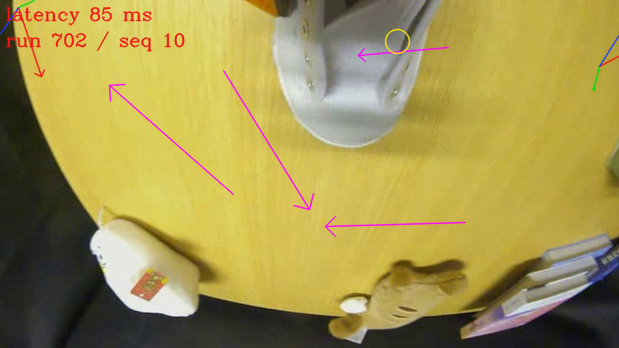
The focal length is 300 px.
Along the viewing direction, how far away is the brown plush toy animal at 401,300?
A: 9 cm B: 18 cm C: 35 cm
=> C: 35 cm
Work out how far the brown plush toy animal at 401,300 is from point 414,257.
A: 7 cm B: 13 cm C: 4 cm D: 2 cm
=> A: 7 cm
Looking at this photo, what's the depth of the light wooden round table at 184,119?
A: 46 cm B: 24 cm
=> B: 24 cm
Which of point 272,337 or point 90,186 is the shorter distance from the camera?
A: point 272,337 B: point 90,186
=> B: point 90,186
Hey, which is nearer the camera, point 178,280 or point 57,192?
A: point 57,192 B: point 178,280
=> B: point 178,280
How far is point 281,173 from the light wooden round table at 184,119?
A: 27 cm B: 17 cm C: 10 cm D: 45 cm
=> C: 10 cm
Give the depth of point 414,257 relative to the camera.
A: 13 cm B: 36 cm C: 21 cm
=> B: 36 cm
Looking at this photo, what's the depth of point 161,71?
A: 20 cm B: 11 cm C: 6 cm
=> A: 20 cm
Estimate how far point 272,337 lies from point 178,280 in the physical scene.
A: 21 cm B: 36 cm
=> B: 36 cm
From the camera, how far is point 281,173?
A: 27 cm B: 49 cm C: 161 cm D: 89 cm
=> A: 27 cm
